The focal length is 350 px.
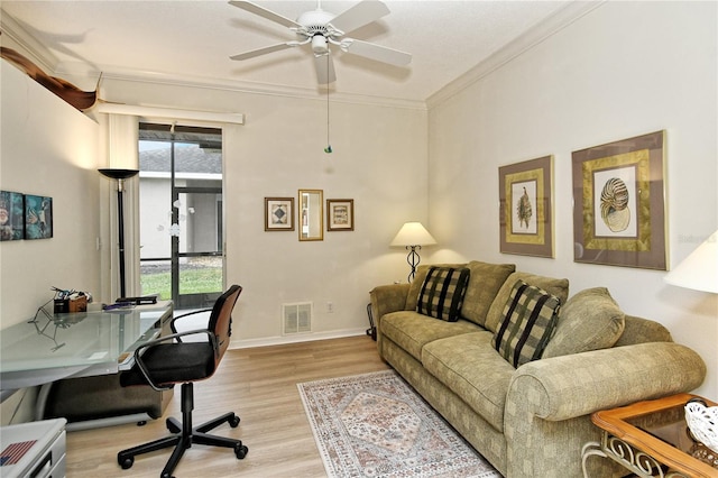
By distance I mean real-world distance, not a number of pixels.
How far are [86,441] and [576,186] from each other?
3.71 metres

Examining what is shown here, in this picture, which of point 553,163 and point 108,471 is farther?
point 553,163

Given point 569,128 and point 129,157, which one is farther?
point 129,157

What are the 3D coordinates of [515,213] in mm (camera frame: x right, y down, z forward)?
(1397, -225, 3109)

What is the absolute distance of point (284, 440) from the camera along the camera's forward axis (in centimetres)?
223

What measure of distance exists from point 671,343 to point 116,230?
14.6 ft

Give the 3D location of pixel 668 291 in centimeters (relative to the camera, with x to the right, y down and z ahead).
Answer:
(174, 29, 196)

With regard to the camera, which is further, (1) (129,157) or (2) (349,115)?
(2) (349,115)

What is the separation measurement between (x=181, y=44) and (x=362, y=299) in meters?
3.23

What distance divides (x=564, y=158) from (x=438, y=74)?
171cm

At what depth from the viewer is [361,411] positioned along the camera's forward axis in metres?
2.54

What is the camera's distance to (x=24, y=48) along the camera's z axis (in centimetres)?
285

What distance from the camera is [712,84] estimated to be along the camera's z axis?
176cm

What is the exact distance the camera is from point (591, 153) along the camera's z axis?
2.38 metres

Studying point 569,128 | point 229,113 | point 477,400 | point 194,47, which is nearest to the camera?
point 477,400

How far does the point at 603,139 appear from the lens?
231cm

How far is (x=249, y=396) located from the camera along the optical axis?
110 inches

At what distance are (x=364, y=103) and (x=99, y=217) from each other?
3.14 meters

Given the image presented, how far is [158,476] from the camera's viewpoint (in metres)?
1.91

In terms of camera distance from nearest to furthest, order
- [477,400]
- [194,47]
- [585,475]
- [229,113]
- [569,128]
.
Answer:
[585,475]
[477,400]
[569,128]
[194,47]
[229,113]

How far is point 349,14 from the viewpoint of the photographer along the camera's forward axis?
6.28ft

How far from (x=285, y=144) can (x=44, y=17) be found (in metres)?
2.16

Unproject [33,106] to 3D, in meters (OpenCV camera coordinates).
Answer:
(-2.24, -0.91, 2.39)
